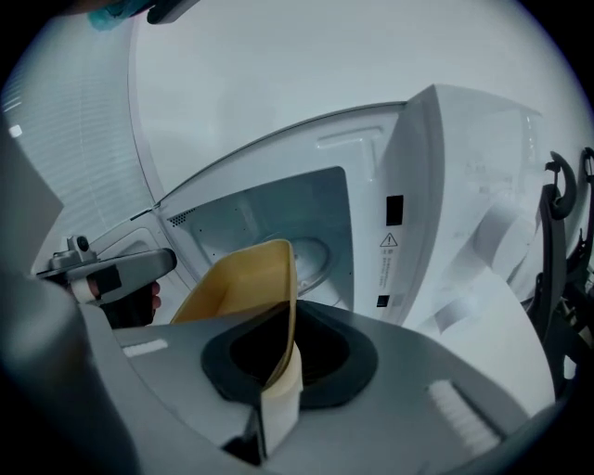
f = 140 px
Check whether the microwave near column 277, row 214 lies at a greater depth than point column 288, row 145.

Yes

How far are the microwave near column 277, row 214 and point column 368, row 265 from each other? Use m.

0.332

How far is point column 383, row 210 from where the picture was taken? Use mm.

94

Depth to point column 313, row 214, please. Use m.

0.383

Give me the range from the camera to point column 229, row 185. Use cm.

12.5

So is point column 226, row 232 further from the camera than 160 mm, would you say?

Yes

